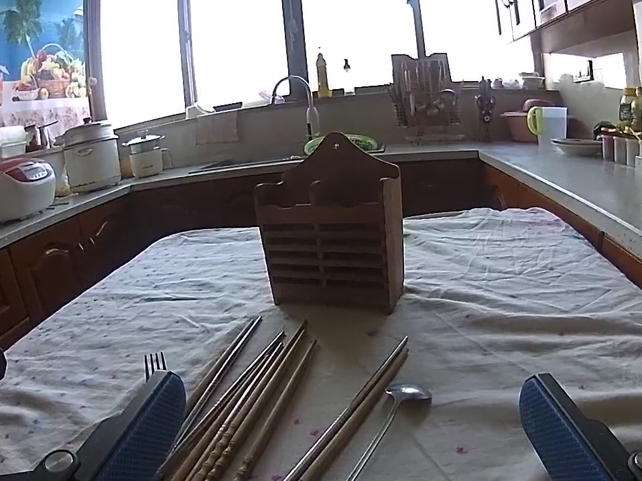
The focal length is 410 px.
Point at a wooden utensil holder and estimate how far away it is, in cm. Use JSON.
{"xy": [332, 218], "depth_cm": 41.0}
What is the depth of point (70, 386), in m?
0.32
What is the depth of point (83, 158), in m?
1.47
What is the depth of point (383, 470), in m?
0.23
